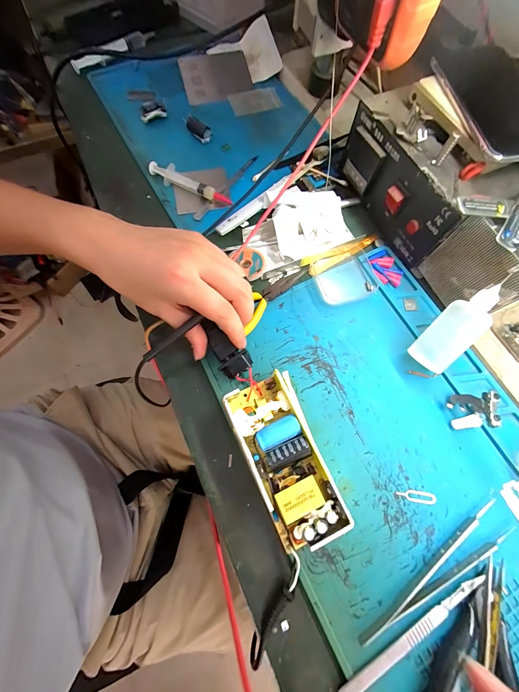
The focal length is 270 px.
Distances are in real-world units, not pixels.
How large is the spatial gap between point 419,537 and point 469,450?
0.088 metres

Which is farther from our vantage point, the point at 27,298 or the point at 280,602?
the point at 27,298

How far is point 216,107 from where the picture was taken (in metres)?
0.378

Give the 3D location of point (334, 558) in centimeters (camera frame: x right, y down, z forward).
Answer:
(6.0, 17.0, 21.3)

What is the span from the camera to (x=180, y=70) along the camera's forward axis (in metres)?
0.382

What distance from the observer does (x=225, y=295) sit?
0.217m

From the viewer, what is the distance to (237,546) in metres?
0.216

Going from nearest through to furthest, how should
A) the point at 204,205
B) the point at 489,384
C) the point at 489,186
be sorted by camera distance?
1. the point at 489,186
2. the point at 489,384
3. the point at 204,205

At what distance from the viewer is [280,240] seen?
1.011 feet

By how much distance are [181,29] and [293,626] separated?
2.552 feet

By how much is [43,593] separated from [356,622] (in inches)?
10.71

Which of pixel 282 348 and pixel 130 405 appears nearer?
pixel 282 348

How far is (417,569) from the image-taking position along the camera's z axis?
211 millimetres

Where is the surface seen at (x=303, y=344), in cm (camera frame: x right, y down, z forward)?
(4.6, -0.2, 27.4)

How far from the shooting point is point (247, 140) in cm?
36.8

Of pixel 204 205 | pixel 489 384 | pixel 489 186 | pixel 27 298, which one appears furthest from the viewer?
pixel 27 298

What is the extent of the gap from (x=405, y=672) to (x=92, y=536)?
31.0cm

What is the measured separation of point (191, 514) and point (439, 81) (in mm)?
639

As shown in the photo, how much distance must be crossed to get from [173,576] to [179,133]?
62.7 centimetres

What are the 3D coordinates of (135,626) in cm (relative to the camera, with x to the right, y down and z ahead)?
(-16.9, 38.4, 36.6)

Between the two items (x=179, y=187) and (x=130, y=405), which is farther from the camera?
(x=130, y=405)

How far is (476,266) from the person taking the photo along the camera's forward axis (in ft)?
0.796

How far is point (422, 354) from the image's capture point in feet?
0.835
